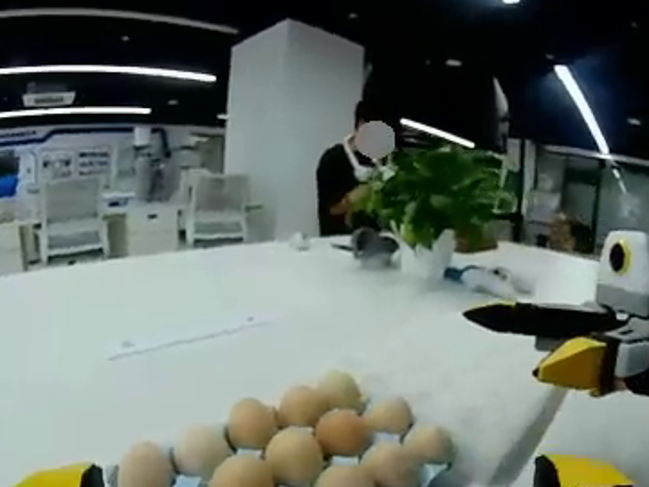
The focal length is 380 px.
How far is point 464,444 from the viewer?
30.8cm

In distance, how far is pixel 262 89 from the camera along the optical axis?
354.1cm

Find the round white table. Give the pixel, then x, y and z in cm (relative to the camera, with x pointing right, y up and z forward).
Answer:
(13, 372), at (-39.4, -14.9, 34.5)

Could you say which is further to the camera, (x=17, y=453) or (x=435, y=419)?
(x=435, y=419)

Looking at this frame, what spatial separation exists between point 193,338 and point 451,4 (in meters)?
3.592

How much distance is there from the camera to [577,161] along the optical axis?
205.99 inches

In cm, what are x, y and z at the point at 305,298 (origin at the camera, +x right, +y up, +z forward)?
(-3.6, -10.4, 72.4)

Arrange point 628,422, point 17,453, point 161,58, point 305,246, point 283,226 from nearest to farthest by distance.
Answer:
1. point 17,453
2. point 628,422
3. point 305,246
4. point 283,226
5. point 161,58

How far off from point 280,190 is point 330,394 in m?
3.167

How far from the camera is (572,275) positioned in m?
1.147

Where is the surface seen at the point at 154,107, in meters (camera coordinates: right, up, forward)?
(-3.070, 2.570, 6.236)

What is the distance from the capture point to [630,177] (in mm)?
4570

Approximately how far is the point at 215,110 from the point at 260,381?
681.0 cm

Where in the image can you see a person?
(356, 165)

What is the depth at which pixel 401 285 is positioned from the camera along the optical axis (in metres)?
0.858

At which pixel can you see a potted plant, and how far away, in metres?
(437,195), 0.838 metres

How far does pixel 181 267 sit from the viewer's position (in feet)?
2.916

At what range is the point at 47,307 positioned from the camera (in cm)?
56.5

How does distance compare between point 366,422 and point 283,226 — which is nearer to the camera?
point 366,422

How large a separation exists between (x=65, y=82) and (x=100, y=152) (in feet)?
5.952
